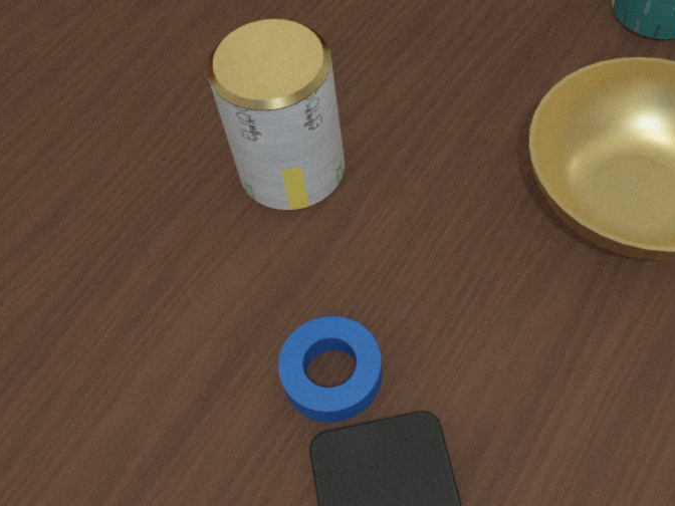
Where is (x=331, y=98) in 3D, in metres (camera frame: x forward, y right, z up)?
(0.494, -0.003, 0.095)

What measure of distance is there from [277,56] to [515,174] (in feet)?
0.614

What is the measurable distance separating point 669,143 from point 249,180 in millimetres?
291

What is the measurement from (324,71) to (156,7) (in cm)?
26.5

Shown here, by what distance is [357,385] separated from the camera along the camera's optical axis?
463 mm

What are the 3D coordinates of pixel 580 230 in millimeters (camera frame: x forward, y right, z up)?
(478, 146, 14)

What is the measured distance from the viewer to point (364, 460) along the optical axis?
0.451 metres

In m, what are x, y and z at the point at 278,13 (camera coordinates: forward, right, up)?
(0.658, -0.048, 0.195)

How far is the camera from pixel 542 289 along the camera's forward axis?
506mm

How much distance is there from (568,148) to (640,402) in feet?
0.597

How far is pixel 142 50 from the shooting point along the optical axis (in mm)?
648

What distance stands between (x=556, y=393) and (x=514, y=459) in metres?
0.049

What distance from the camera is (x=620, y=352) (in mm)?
479

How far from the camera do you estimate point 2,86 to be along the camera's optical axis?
640mm

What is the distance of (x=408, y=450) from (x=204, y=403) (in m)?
0.126

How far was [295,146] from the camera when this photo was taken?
1.621 ft

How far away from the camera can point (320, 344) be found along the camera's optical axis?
48.6cm

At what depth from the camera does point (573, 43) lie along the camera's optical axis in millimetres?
615
